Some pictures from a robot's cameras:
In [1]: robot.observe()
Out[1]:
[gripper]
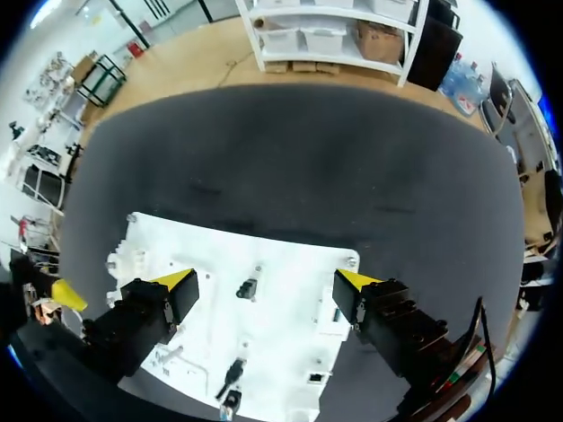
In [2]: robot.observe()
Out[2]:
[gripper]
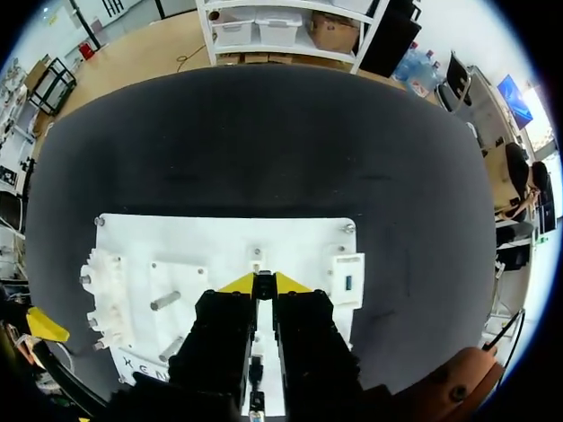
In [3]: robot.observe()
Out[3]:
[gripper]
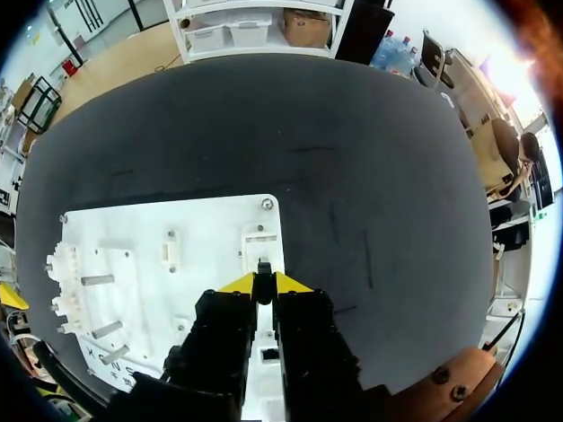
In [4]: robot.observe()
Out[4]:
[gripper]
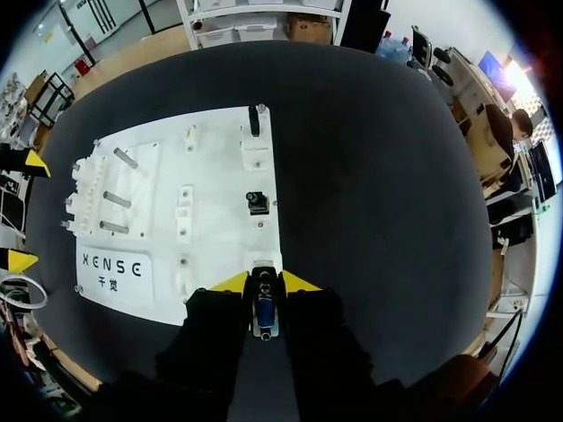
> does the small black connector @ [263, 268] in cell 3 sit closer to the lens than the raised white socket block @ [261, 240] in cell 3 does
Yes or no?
yes
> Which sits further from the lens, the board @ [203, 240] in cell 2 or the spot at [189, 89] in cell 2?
the spot at [189, 89] in cell 2
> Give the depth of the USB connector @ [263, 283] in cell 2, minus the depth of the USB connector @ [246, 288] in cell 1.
-3.9 centimetres
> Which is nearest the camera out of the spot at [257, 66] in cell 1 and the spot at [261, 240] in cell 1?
the spot at [261, 240] in cell 1
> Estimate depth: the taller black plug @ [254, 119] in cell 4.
15.8 centimetres
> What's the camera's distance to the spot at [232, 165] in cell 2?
18.1 centimetres
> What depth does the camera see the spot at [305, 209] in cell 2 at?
17.9 centimetres
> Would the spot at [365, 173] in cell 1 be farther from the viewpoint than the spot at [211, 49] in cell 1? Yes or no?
no
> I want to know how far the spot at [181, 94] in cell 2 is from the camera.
19.4 centimetres
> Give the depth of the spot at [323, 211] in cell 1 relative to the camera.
18.4 centimetres
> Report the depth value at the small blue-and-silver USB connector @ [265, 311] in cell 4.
9.3 centimetres
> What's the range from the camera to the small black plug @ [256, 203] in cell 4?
15.9 centimetres
